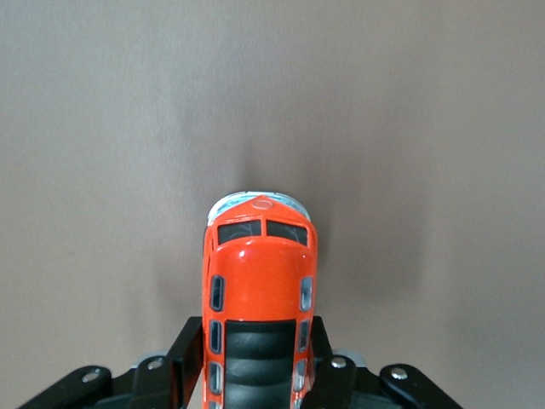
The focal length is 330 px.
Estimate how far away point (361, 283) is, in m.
0.179
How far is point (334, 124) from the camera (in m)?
0.164
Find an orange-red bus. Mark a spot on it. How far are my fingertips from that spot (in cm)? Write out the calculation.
Where the fingertips would meet: at (254, 333), depth ≈ 16.4 cm
Orange-red bus: at (260, 256), depth ≈ 12.4 cm
Forward = object depth − fingertip depth = 12.4 − 16.4 = -4.0 cm
Right of the fingertips ≈ 0.5 cm
Down from the fingertips ≈ -4.4 cm
Total distance = √(forward² + right² + down²) = √((-4.0)² + 0.5² + (-4.4)²) = 6.0 cm
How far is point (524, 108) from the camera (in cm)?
16.9
